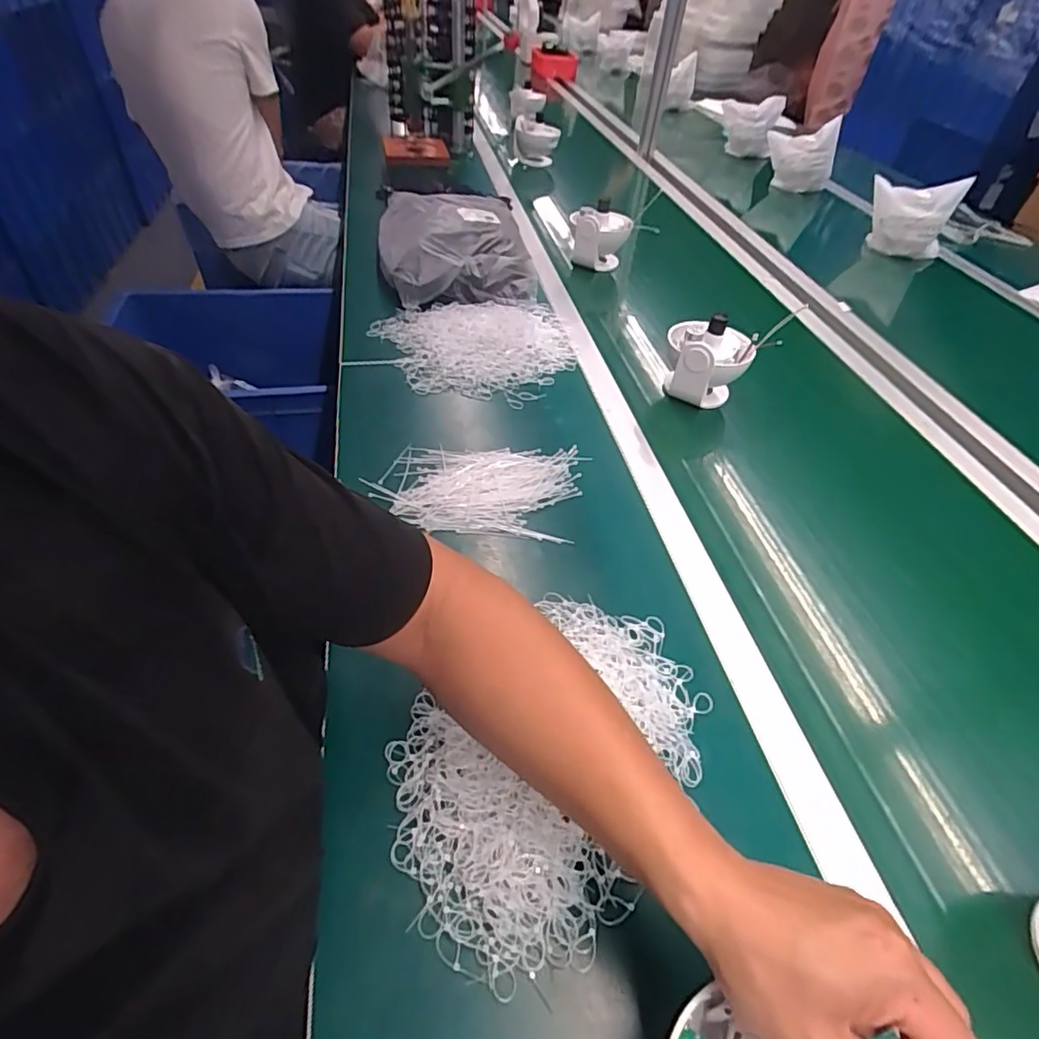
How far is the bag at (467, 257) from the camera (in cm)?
103.6
